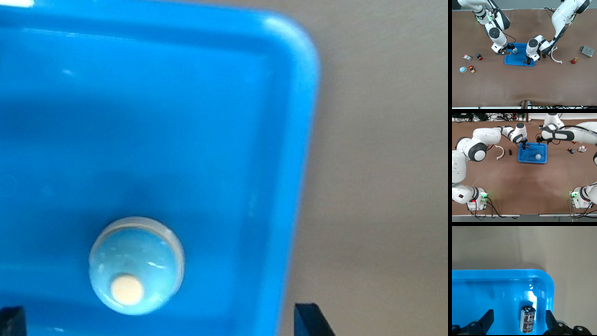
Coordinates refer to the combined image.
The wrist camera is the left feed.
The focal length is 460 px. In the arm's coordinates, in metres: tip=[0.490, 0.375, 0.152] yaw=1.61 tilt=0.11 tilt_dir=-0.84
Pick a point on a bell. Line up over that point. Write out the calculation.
Bell: pixel (137, 263)
Spot straight below the gripper: (190, 194)
Offset right in the image ≈ -0.031 m
Offset up in the image ≈ -0.036 m
Image right, in the arm's axes = (cos(yaw), sin(yaw)) = (cos(1.61), sin(1.61)) = (-0.039, 0.999)
Image up, in the arm's axes = (-sin(yaw), cos(yaw)) = (-0.999, -0.039)
Move = offset right × image right + offset up × image up = -0.031 × (-0.039, 0.999) + (-0.036) × (-0.999, -0.039) = (0.037, -0.030) m
New position = tip + move = (0.490, 0.375) + (0.037, -0.030) = (0.527, 0.345) m
Length of the move = √(0.037² + (-0.030)²) = 0.048 m
Lined up before moving (within 0.02 m)? 0.048 ≥ 0.02, so no
